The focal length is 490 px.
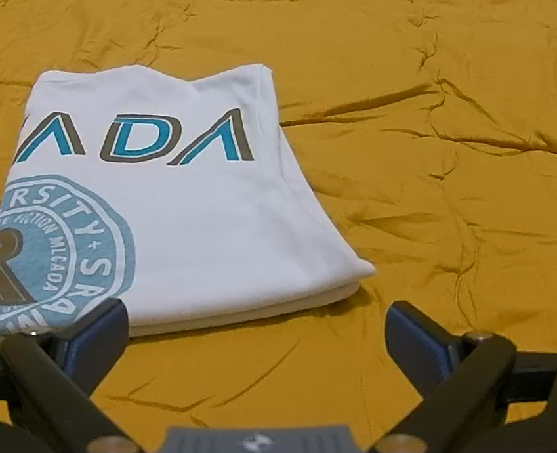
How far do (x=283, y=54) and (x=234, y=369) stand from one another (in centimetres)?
41.1

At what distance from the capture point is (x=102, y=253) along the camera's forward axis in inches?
11.69

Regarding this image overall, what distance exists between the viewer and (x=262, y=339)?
0.277 metres

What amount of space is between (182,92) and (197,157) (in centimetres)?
12.3

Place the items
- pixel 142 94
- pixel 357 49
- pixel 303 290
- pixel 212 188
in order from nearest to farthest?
pixel 303 290, pixel 212 188, pixel 142 94, pixel 357 49

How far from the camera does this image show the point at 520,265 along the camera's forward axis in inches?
12.96

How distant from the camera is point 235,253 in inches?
11.96

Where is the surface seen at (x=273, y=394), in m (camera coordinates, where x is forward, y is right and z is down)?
(0.250, -0.002, 0.088)

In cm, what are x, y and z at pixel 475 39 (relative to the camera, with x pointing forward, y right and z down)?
(61.2, 27.5, -25.4)

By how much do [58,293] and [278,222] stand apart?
146 mm

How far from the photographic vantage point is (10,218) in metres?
0.315

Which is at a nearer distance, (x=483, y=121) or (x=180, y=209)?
(x=180, y=209)

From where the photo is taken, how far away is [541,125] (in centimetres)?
46.0

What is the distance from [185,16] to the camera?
2.149 ft

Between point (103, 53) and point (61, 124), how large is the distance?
205mm

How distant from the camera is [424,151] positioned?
1.413ft

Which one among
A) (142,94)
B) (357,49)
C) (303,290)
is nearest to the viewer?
(303,290)

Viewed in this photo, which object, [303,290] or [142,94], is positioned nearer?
[303,290]

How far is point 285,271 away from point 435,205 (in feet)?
0.492

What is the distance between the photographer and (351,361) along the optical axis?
0.880 ft

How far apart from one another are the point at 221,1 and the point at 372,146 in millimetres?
424

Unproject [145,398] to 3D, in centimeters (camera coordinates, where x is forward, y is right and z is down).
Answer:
(24.0, -6.8, 9.0)

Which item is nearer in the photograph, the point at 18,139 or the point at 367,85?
the point at 18,139
